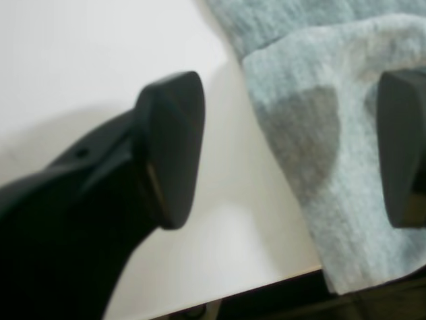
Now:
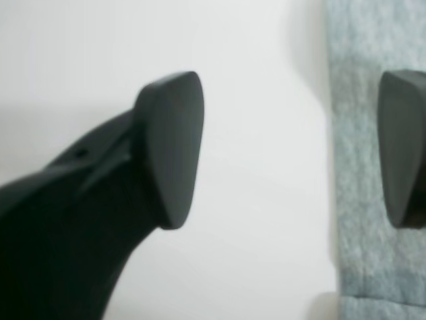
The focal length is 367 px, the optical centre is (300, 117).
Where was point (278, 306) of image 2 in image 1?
[109, 64]
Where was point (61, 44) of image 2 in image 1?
out of view
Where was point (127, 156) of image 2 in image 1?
on the gripper
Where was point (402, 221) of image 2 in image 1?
on the gripper
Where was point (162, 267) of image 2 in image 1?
out of view
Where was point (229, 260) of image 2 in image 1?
[24, 20]
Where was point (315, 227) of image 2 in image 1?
out of view
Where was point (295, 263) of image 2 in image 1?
out of view
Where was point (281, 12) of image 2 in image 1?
out of view
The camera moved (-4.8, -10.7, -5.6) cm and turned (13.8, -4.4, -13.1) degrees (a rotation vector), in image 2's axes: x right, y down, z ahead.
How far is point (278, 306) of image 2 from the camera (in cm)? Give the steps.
In image 1: (109, 64)
Lens distortion: small
Corrected for the turn = (109, 64) rotated by (-13.8, 4.4, 13.1) degrees = (153, 116)
Disparity in y = 116 - 306 = -190 px
Pixels from centre = 116 - 117 = -1 px
Depth = (focal length × move down - pixels from centre × move ahead) / disparity = (367 × (-10.7) - (-1) × (-5.6)) / (-190) = (-3926.9 - 5.6) / (-190) = -3932.5 / (-190) = 20.7 cm
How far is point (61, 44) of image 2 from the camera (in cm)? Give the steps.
In image 1: out of view, so can't triangulate
Estimated depth ≈ 24.3 cm
